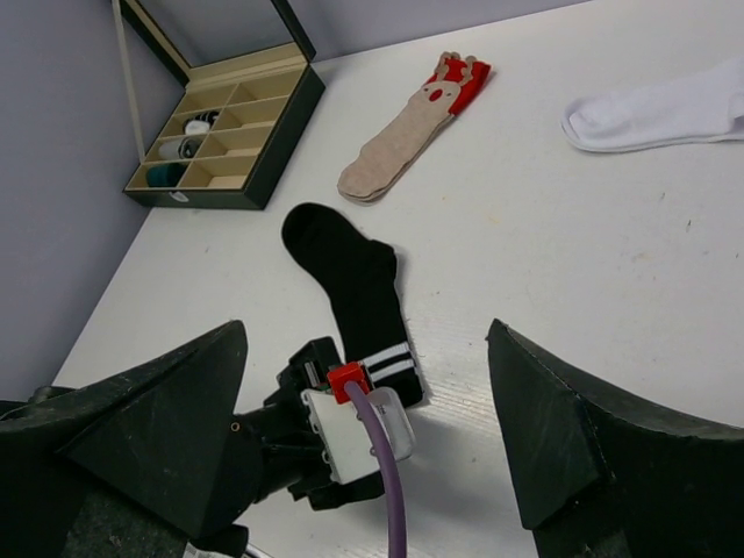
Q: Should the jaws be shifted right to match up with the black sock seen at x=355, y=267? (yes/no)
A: no
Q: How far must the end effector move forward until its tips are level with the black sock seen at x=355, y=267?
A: about 26.1 cm
